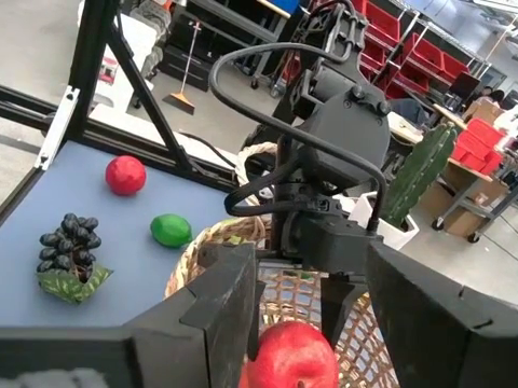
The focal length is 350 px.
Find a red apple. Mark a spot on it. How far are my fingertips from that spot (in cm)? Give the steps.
Where the fingertips would meet: pixel (309, 255), depth ≈ 10.9 cm
Red apple: pixel (294, 364), depth ≈ 29.2 cm
Forward = object depth - fingertip depth = 29.2 - 10.9 = 18.3 cm
Right of the fingertips ≈ 0.5 cm
Down from the fingertips ≈ 12.4 cm
Straight-line distance = sqrt(forward^2 + right^2 + down^2) = sqrt(18.3^2 + 0.5^2 + 12.4^2) = 22.1 cm
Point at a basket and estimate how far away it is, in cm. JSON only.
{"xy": [289, 302], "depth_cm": 50.2}
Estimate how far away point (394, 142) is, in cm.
323.8
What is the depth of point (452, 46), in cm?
461.8
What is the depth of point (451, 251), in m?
3.25
